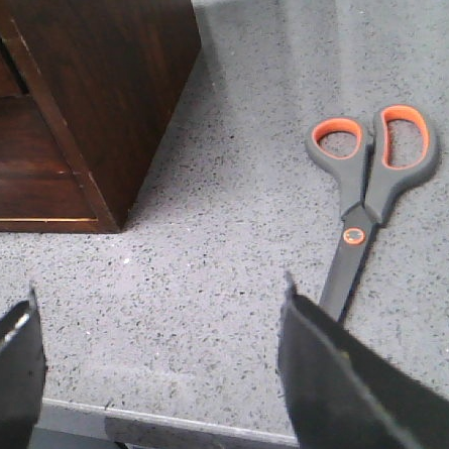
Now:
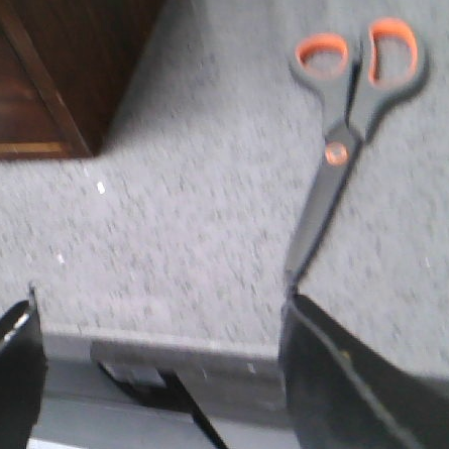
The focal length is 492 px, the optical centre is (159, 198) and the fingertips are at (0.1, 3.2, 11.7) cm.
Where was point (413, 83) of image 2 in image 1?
[425, 168]
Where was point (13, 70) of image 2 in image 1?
[47, 148]
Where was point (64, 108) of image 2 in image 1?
[92, 182]
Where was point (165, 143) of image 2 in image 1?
[189, 219]
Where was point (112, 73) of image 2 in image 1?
[138, 150]
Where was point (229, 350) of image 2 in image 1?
[253, 433]
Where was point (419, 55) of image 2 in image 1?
[430, 141]
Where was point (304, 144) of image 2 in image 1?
[322, 224]
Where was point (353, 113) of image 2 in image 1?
[368, 196]
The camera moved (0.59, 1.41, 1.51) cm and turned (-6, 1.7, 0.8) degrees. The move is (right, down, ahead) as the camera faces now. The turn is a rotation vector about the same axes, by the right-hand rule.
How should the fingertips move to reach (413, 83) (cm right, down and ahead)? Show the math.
Match in image 1: (425, 168)
Lens distortion: small
Corrected for the turn = (425, 168) rotated by (6, -1.7, -0.8) degrees = (409, 113)
Parallax in y = 113 − 83 = 30 px
Pixels from centre = 113 − 198 = -85 px
Depth = (focal length × move down − pixels from centre × move ahead) / parallax = (492 × 1.41 − (-85) × 1.51) / 30 = (693.72 − (-128.35)) / 30 = 822.07 / 30 = 27.4 cm
Right of the camera ≈ 14.0 cm
Down from the camera ≈ -6.3 cm
Offset = (right, down, depth) − fingertips = (14.0, -6.3, 27.4) − (0.1, 3.2, 11.7) = (13.9, -9.5, 15.7) cm
Between the fingers? no
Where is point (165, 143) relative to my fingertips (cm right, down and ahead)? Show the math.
Match in image 1: (189, 219)
Lens distortion: small
Corrected for the turn = (189, 219) rotated by (6, -1.7, -0.8) degrees = (174, 167)
Parallax in y = 167 − 143 = 24 px
Pixels from centre = 167 − 198 = -31 px
Depth = (focal length × move down − pixels from centre × move ahead) / parallax = (492 × 1.41 − (-31) × 1.51) / 24 = (693.72 − (-46.81)) / 24 = 740.53 / 24 = 30.9 cm
Right of the camera = (x − centre x) × depth / focal length = (165 − 159) × 30.9 / 492 = 0.4 cm
Down from the camera = (y − centre y) × depth / focal length = (143 − 198) × 30.9 / 492 = -3.5 cm
Offset = (right, down, depth) − fingertips = (0.4, -3.5, 30.9) − (0.1, 3.2, 11.7) = (0.3, -6.7, 19.2) cm
Between the fingers? no
